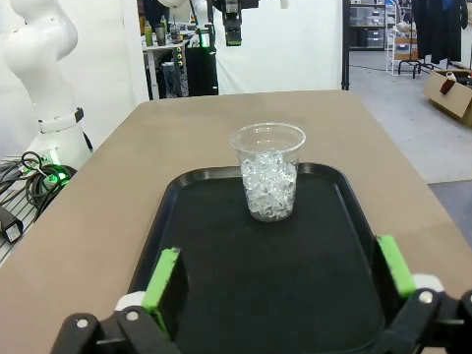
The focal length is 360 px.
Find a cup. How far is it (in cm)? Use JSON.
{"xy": [268, 181], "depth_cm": 39.9}
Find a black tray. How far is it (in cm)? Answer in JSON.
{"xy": [282, 289], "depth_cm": 32.2}
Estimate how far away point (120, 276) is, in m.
0.353
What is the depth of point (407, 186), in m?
0.453
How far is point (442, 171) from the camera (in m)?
2.152
